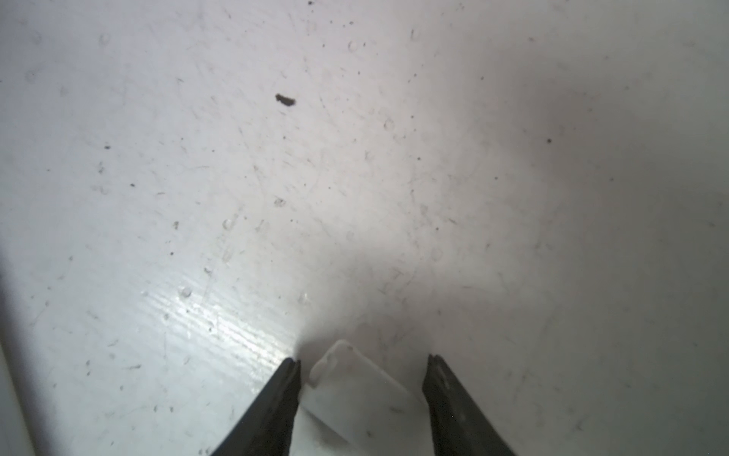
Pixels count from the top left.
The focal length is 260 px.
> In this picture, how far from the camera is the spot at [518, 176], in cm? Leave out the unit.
9.8
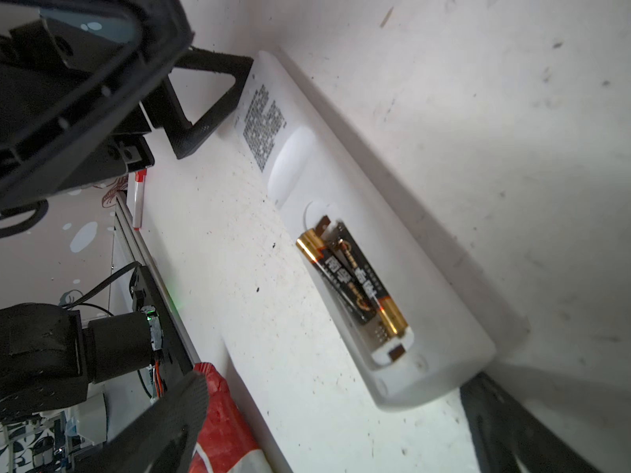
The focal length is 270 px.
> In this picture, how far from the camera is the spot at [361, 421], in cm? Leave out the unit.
13.0
